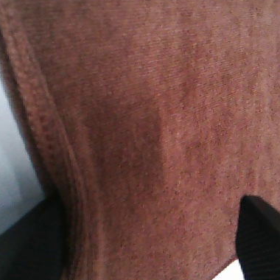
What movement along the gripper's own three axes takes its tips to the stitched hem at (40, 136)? left by 3.2 centimeters; up by 3.3 centimeters; back by 0.4 centimeters
